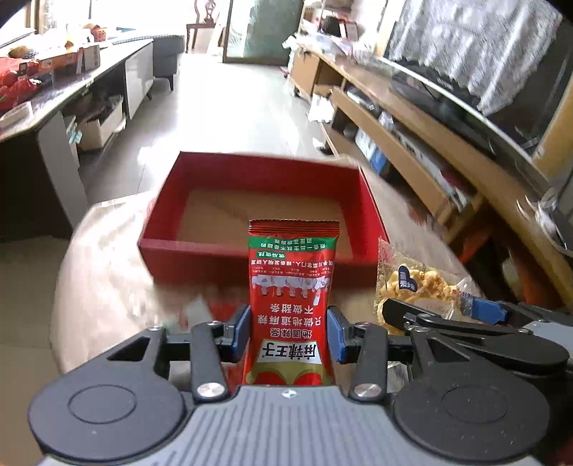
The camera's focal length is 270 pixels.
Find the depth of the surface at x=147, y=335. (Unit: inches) 3.3in
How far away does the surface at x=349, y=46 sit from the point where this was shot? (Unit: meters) 0.946m
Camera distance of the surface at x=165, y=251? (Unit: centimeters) 24.5cm
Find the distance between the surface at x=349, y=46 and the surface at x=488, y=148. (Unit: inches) 32.2in
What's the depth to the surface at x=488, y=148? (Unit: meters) 0.547m
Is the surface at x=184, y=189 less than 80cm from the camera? yes
